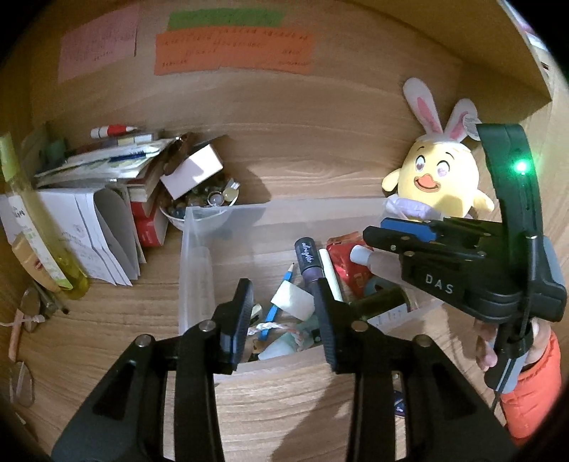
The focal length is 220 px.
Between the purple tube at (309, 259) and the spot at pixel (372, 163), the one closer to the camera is the purple tube at (309, 259).
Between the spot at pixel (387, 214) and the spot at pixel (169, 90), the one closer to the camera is the spot at pixel (169, 90).
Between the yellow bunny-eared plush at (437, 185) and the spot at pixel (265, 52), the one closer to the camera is the spot at pixel (265, 52).
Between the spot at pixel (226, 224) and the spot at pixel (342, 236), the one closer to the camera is the spot at pixel (226, 224).
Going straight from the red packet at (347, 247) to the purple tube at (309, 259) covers 0.054 meters.
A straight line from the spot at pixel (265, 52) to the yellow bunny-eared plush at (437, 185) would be 0.311 meters long.
